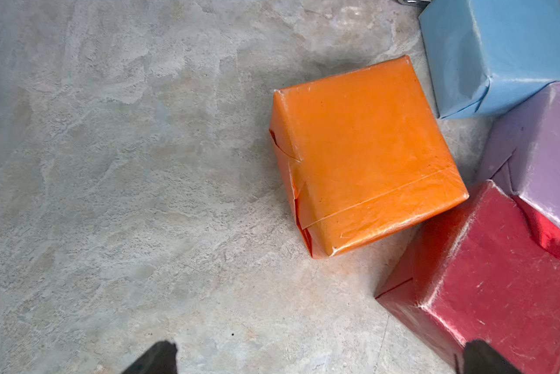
(1) Along the approach axis only, how far from the fingertips to the orange box located at x=369, y=171? Round it.
Solution: Moving straight along its axis, the tool tip reaches the level of the orange box located at x=369, y=171 after 0.15 metres.
(2) How far is the light blue box located at x=497, y=36 from the end effector fingertips? Round it.
Solution: The light blue box located at x=497, y=36 is located 0.34 metres from the end effector's fingertips.
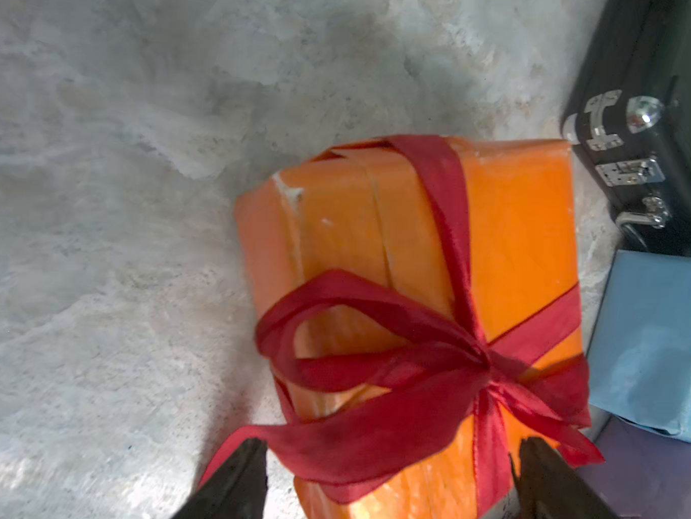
(3) Along the approach axis only, how far from the fingertips to the tied red ribbon bow located at x=450, y=375? Round it.
Solution: Moving straight along its axis, the tool tip reaches the level of the tied red ribbon bow located at x=450, y=375 after 0.02 metres.
(4) How far is the orange paper-wrapped box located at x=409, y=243 from the end effector fingertips? Round it.
Solution: The orange paper-wrapped box is located 0.06 metres from the end effector's fingertips.
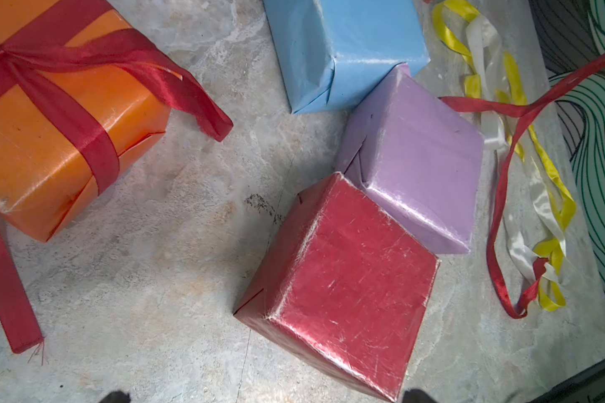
(5) Along the approach axis only, how far from the fingertips to the light blue box located at x=347, y=31? Round it.
Solution: Moving straight along its axis, the tool tip reaches the level of the light blue box located at x=347, y=31 after 0.25 metres.
(6) How far is the glossy red box located at x=335, y=297 from the end effector fingertips? Round it.
Solution: The glossy red box located at x=335, y=297 is located 0.13 metres from the end effector's fingertips.
